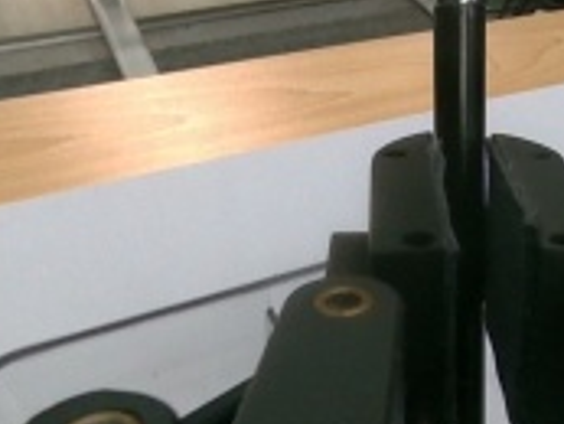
Compare the depth of pixel (529, 357) and pixel (1, 83); which is closer to the camera?
Pixel (529, 357).
Am I right that pixel (412, 89) is closer to the camera than pixel (360, 138), or not? (Y/N)
N.
For my depth test, please say which of pixel (523, 89) and pixel (246, 242) is the farther object.
Pixel (523, 89).
How far away does pixel (255, 79) sit from the point where this was shot? Measure in centimetres. Round it.
39 cm.
Tell me how far it is between pixel (255, 79) and pixel (529, 357). Measure in centimetres. Round it.
32 cm.
